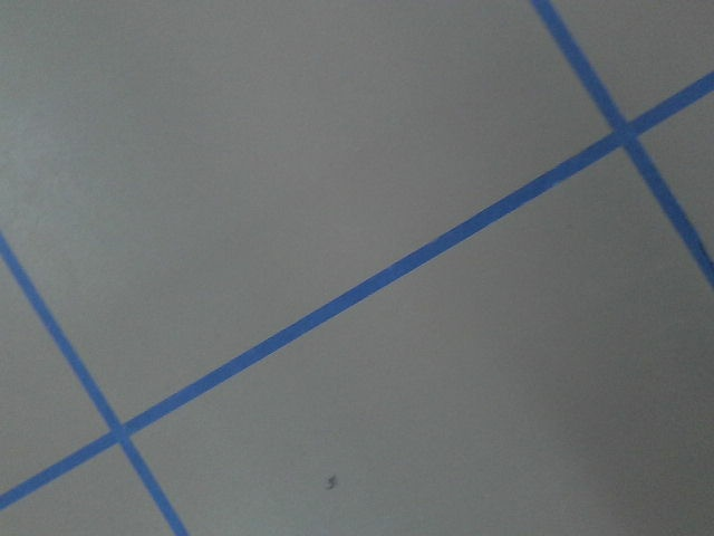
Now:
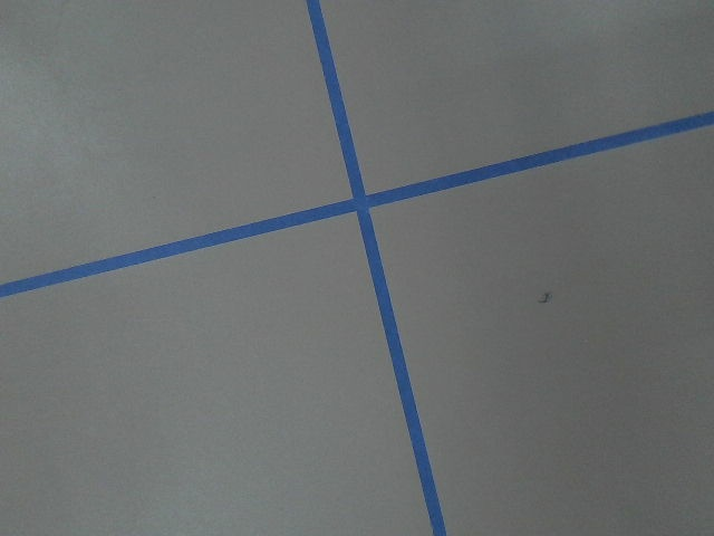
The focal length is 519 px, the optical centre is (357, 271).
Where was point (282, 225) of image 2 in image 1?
[57, 474]
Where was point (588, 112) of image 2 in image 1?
[313, 273]
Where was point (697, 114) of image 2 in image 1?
[433, 239]
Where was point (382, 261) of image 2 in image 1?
[160, 486]
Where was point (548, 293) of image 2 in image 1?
[333, 476]
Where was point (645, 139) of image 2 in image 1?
[383, 284]
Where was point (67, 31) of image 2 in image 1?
out of view
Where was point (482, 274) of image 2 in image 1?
[261, 474]
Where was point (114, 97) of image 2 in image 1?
out of view
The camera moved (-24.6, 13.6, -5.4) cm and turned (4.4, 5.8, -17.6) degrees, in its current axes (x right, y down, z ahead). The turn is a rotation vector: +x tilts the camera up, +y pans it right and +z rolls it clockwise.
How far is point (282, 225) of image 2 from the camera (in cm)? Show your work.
Match in image 1: (57, 474)
Lens distortion: small
With the camera's turn undone = (57, 474) rotated by (-4.4, -5.8, 17.6) degrees = (-87, 417)
Shift in x = -87 - 282 = -369 px
Pixels from centre = -87 - 357 = -444 px
Depth = (focal length * move right - pixels from centre * move ahead) / shift = (519 * (-24.6) - (-444) * (-5.4)) / (-369) = (-12767.4 - 2397.6) / (-369) = -15165 / (-369) = 41.1 cm
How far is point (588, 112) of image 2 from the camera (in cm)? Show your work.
Match in image 1: (313, 273)
Lens distortion: small
With the camera's turn undone = (313, 273) rotated by (-4.4, -5.8, 17.6) degrees = (255, 291)
Shift in x = 255 - 588 = -333 px
Pixels from centre = 255 - 357 = -102 px
Depth = (focal length * move right - pixels from centre * move ahead) / shift = (519 * (-24.6) - (-102) * (-5.4)) / (-333) = (-12767.4 - 550.8) / (-333) = -13318.2 / (-333) = 40.0 cm
